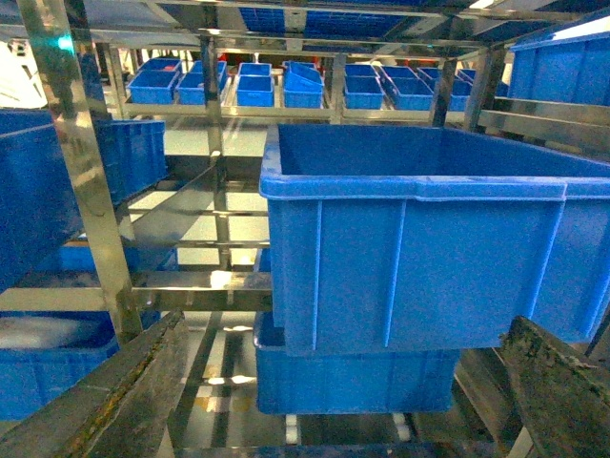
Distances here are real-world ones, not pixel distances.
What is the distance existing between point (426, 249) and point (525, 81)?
2.981 feet

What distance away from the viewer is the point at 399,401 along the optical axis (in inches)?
30.28

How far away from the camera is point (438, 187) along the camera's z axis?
0.936 feet

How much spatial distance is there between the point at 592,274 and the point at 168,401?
1.276 feet

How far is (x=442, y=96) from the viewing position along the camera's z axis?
3.258 feet

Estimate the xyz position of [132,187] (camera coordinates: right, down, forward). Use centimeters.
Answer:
(-41.2, -11.5, 88.5)

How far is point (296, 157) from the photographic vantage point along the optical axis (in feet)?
2.48

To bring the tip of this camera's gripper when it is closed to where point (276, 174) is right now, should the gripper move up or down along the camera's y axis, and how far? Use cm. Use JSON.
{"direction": "up", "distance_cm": 7.2}

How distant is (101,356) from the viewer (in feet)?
2.30

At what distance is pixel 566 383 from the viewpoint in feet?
0.25

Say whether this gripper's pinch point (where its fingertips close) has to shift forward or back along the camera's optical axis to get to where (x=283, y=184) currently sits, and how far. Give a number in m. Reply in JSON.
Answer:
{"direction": "forward", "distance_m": 0.177}

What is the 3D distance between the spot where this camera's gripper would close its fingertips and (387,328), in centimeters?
25.7

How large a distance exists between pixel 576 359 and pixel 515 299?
30.6cm

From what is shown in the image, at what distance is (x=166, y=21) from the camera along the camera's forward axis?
0.72 m

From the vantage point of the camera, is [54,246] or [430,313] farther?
[54,246]

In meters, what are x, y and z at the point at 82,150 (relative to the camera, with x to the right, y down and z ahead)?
(-0.235, -0.090, 0.392)

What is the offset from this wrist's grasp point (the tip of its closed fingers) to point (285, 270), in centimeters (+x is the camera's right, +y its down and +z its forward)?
(-3.0, 0.5, 21.7)

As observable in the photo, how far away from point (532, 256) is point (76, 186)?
0.46 m

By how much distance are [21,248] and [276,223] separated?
1.230 feet

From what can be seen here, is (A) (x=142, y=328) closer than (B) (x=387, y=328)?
No

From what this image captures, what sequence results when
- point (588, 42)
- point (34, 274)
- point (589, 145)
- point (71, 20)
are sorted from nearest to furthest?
point (71, 20) < point (34, 274) < point (589, 145) < point (588, 42)

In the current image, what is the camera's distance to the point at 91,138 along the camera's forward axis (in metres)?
0.39

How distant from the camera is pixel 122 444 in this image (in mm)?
71

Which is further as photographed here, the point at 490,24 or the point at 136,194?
the point at 136,194

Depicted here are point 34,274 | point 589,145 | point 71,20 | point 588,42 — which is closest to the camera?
point 71,20

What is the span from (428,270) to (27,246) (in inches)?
19.33

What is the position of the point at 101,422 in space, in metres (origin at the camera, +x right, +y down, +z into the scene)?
(-0.035, 0.031, 0.064)
